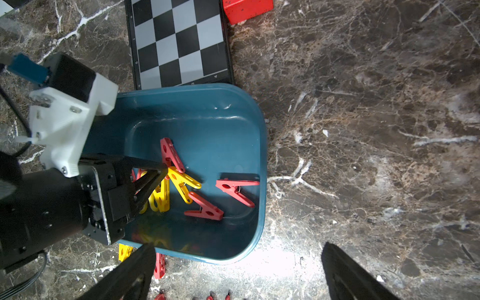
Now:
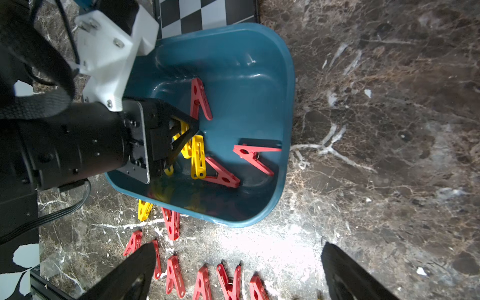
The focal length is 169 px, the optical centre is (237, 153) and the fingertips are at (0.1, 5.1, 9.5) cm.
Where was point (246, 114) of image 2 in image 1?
[226, 150]
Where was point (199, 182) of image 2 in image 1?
[184, 217]
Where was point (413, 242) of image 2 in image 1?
[371, 254]
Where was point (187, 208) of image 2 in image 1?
[172, 249]
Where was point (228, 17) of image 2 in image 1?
[204, 67]
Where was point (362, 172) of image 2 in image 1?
[327, 198]
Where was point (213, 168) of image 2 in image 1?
[196, 203]
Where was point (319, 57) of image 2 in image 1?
[284, 103]
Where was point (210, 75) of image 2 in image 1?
[190, 115]
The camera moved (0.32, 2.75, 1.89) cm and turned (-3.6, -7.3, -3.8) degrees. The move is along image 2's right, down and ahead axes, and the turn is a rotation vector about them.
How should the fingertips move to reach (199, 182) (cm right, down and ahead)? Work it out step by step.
In image 1: (184, 217)
Lens distortion: small, but non-square pixels can throw off triangulation
Depth ≈ 23.2 cm
Right of the camera ≈ -5.2 cm
Down from the camera ≈ 3.6 cm
From the fingertips = (right, down, depth) − fingertips = (-5.2, 3.6, 23.2) − (0.1, 5.1, 9.5) = (-5.3, -1.5, 13.7) cm
Would the fingertips close on that exact spot? no
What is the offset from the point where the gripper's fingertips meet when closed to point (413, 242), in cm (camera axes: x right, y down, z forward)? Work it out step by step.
In image 1: (371, 254)
Lens distortion: small, but non-square pixels can throw off triangulation
Depth ≈ 15.2 cm
Right of the camera ≈ 15.9 cm
Down from the camera ≈ 7.4 cm
From the fingertips = (right, down, depth) − fingertips = (15.9, 7.4, 15.2) − (0.1, 5.1, 9.5) = (15.8, 2.3, 5.7) cm
Would the fingertips close on that exact spot? no
